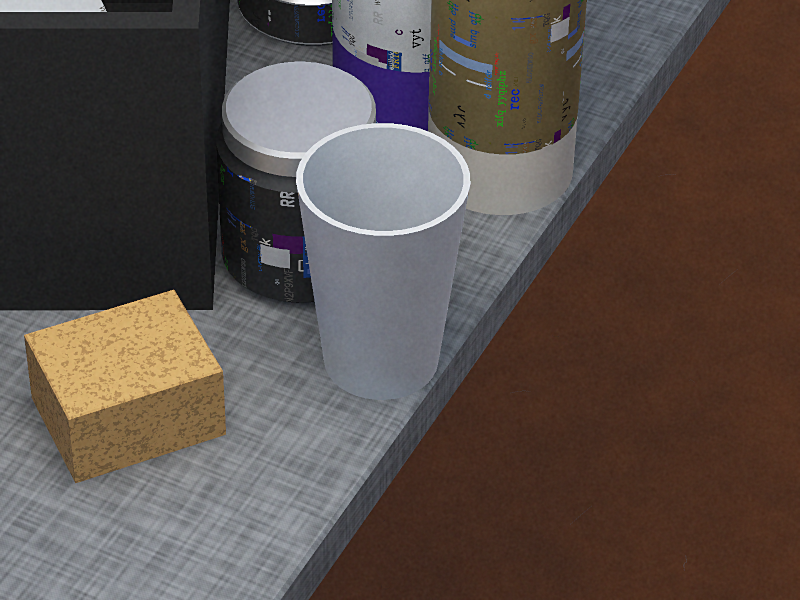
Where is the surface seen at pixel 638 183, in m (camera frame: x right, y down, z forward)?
(0.258, -0.126, 2.690)

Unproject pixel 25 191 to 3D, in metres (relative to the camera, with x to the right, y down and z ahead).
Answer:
(-0.174, -0.051, 1.160)

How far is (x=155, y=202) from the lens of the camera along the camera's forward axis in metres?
1.17

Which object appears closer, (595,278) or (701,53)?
(595,278)

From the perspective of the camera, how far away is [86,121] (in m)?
1.13

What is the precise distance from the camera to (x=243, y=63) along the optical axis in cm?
135.7

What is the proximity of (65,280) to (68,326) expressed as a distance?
61 mm

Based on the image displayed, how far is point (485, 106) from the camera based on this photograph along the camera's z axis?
4.009 feet

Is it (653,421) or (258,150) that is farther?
(653,421)

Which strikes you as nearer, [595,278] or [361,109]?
[361,109]

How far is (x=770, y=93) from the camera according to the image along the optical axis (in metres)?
2.81

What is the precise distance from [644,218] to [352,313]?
1549 mm

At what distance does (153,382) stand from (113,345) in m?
0.03

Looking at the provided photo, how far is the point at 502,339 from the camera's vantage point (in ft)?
8.23

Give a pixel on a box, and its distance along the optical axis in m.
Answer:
[125, 385], 1.114 m

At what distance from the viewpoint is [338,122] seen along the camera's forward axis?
1.17m

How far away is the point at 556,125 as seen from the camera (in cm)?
124.0

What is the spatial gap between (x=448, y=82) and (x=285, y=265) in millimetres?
125
